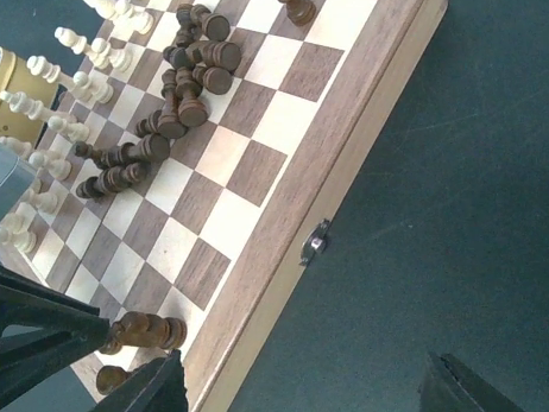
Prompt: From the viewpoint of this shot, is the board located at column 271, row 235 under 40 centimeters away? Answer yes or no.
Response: yes

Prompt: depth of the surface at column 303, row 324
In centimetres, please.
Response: 23.2

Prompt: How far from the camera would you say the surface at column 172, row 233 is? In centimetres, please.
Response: 27.2

